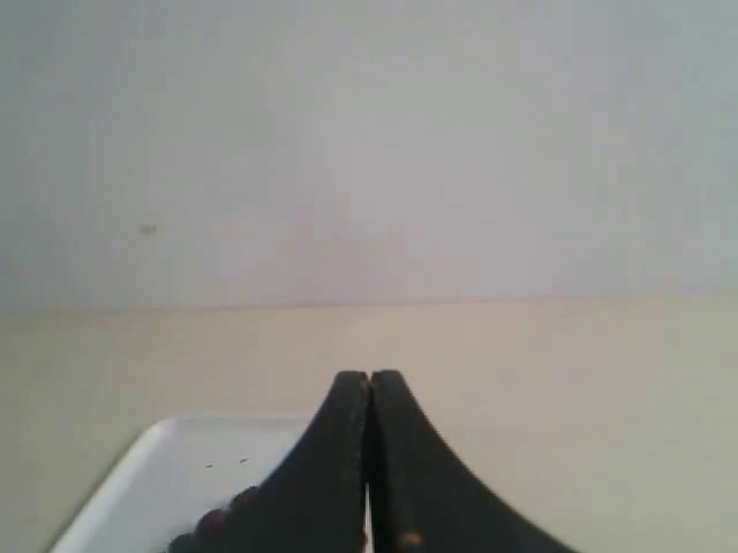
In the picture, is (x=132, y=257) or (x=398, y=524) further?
(x=132, y=257)

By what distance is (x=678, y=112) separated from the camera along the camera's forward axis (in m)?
0.57

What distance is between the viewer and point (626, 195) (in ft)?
2.04

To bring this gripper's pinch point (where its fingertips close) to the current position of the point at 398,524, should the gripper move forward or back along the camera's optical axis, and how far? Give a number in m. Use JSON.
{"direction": "back", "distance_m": 0.053}

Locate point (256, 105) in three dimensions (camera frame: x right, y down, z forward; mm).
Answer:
(-129, -173, 666)

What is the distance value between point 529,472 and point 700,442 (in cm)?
14.6

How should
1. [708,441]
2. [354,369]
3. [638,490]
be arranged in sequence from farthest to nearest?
[354,369], [708,441], [638,490]

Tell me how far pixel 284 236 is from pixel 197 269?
0.14 meters

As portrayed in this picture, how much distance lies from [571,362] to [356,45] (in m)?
0.40

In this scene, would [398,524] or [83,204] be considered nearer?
[398,524]

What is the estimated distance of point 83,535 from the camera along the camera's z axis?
17.55 inches

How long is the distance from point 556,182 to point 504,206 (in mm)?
62

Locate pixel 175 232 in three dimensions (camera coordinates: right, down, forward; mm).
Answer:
(-257, -29, 766)

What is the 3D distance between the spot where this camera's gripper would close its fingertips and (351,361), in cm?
51.7

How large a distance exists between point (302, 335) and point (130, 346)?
8.35 inches

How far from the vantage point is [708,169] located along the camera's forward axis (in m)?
0.59

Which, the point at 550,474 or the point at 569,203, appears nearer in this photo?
the point at 550,474

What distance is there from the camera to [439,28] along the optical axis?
58.6 centimetres

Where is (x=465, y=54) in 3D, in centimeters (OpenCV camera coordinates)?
(10.2, -20.6, 59.2)

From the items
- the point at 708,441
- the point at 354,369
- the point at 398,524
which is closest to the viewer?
the point at 398,524

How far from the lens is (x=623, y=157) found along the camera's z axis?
0.60 metres

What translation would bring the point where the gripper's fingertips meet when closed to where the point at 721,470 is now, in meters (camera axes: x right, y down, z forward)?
(0.275, 0.137, 0.324)

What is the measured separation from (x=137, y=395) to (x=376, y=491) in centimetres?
57.8

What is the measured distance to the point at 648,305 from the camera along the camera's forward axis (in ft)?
2.23

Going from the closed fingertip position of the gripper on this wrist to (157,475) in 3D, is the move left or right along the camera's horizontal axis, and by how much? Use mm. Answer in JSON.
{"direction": "left", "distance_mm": 182}

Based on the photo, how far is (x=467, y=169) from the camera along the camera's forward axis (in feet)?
2.11

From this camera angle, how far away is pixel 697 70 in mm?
554
